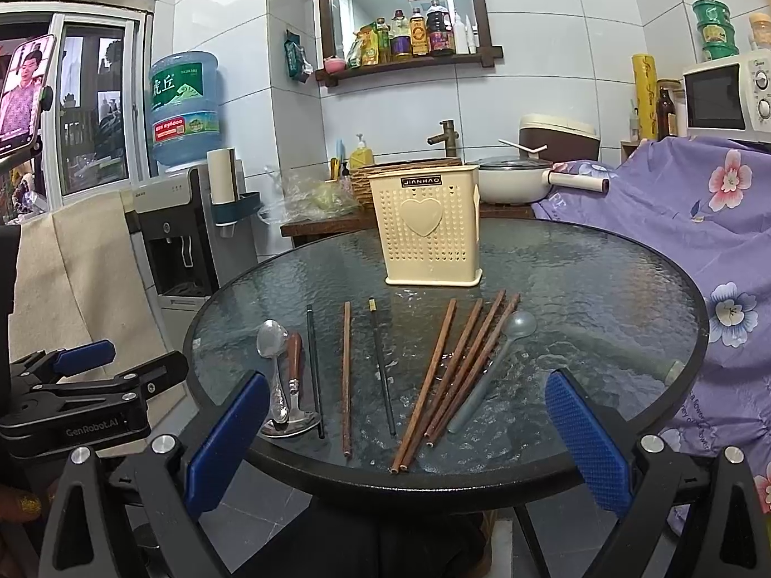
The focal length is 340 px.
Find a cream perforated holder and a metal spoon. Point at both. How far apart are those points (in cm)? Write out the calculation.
Cream perforated holder: at (428, 210), depth ≈ 43.2 cm
Metal spoon: at (521, 326), depth ≈ 32.3 cm
Difference in the image plane ≈ 15.7 cm
Depth difference = 43.2 − 32.3 = 10.9 cm
Total distance = √(difference in the image plane² + depth difference²) = √(15.7² + 10.9²) = 19.1 cm
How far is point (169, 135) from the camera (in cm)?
84.0
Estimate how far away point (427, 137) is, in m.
1.338
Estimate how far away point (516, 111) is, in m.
1.232
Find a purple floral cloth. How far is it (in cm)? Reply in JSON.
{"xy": [698, 215], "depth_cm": 61.3}
